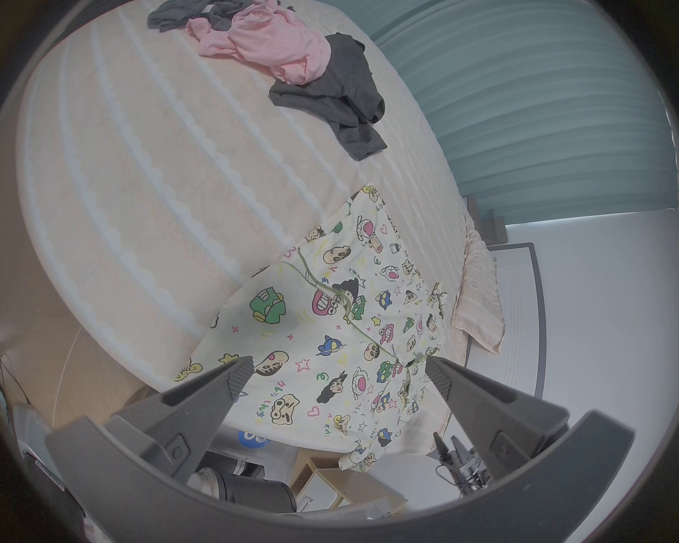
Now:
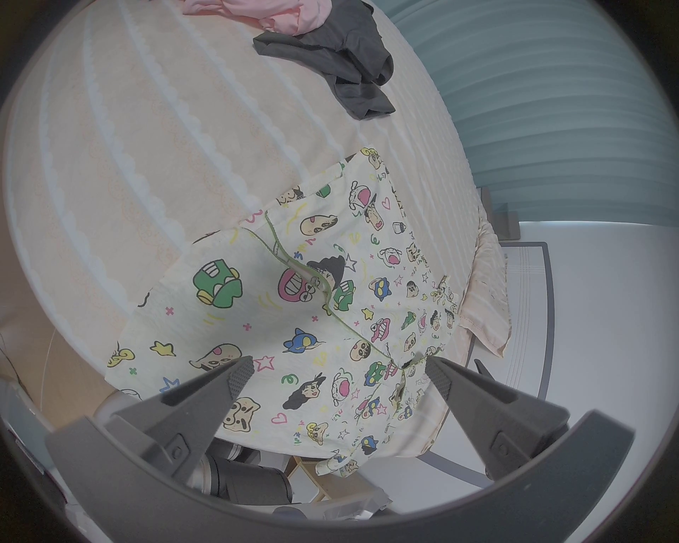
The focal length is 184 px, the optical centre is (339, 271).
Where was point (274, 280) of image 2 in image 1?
[309, 300]
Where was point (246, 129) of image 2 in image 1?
[277, 181]
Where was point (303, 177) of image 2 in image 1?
[323, 219]
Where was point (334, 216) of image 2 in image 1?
[347, 247]
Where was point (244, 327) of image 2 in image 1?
[288, 337]
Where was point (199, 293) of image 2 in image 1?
[255, 313]
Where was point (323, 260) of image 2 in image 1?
[343, 282]
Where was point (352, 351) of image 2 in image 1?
[365, 352]
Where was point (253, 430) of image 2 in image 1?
[294, 423]
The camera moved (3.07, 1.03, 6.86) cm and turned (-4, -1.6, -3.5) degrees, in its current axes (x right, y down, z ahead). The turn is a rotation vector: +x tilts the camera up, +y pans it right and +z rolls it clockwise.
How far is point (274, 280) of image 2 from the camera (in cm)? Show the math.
Same point in image 1: (309, 300)
Lens distortion: small
With the camera's turn undone = (309, 300) rotated by (4, 1.6, 3.5) degrees = (313, 285)
Parallax in x = 313 - 274 = 39 px
Pixels from centre = 313 - 339 = -26 px
Depth = (focal length * move right - pixels from centre * move ahead) / parallax = (184 * 3.07 - (-26) * 6.86) / 39 = (564.88 - (-178.36)) / 39 = 743.24 / 39 = 19.1 cm
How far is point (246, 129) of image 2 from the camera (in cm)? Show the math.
Same point in image 1: (277, 181)
Lens distortion: too large to triangulate
Depth by eye ~ 15.9 cm
